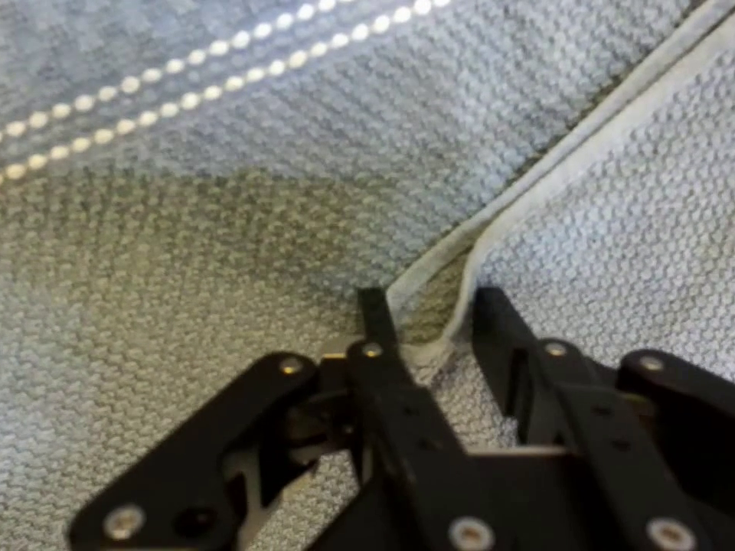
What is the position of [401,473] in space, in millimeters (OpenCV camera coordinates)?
(5, 29, 82)

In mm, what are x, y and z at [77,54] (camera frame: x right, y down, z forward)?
(-65, -49, 122)

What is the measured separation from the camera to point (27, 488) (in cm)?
16.3

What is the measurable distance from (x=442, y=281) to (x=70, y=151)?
0.10 meters

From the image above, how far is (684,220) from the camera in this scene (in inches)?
7.12

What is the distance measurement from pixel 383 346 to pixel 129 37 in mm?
91

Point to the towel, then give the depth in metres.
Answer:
(149, 275), 0.147 metres

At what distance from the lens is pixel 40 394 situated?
0.15 metres

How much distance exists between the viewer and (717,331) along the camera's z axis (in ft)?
0.66

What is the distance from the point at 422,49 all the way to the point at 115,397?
12.7 centimetres

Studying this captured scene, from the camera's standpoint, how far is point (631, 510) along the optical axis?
7.5cm

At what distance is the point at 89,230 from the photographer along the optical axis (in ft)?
0.46

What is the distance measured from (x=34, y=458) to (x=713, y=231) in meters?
0.22

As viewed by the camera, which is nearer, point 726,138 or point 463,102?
point 463,102

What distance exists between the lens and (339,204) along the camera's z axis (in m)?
0.15

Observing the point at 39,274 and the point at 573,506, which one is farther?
the point at 39,274

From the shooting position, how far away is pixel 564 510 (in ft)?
0.28
